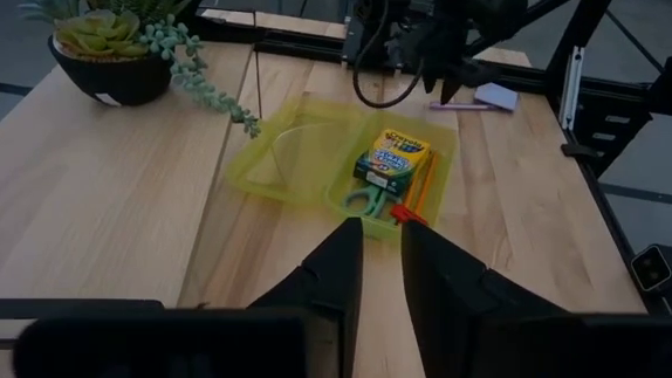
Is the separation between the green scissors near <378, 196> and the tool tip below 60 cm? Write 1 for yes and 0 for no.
1
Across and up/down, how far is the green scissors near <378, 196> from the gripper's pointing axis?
right 2.2 cm / down 14.7 cm
